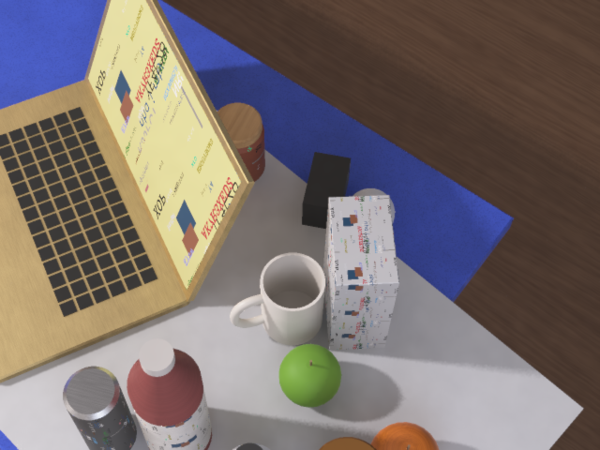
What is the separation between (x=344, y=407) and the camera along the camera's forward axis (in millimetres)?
1065

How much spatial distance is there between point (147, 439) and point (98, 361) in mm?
140

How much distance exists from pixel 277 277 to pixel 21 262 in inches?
11.66

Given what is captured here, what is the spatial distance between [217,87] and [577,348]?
1.06m

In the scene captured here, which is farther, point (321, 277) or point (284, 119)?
point (284, 119)

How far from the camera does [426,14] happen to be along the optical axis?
241.9cm

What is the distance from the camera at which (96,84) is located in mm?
1233

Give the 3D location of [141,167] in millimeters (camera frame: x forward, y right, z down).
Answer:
(1159, -185, -67)

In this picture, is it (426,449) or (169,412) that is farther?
(426,449)

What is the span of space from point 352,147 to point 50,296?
404 mm

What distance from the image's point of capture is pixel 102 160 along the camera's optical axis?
1.20 m

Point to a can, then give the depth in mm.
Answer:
(99, 410), 921 mm

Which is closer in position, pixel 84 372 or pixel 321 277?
pixel 84 372

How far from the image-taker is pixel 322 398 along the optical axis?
1.03 metres

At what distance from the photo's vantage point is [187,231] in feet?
3.56

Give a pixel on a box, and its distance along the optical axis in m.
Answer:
(359, 271), 0.964 m

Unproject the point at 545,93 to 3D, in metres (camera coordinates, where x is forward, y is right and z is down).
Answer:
(2.306, 0.567, -0.305)

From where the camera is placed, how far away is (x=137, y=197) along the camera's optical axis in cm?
117.7

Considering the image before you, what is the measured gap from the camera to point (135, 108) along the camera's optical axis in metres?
1.15
